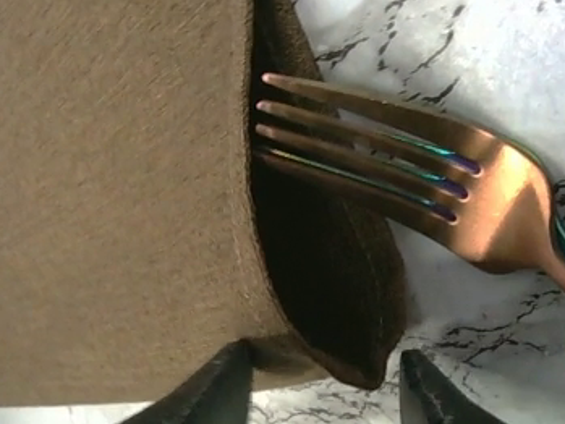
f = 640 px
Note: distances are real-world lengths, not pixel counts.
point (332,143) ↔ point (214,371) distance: 2.1 inches
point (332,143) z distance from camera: 5.3 inches
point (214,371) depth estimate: 5.0 inches
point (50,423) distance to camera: 14.8 inches
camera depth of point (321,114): 5.3 inches
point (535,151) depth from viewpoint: 4.6 inches
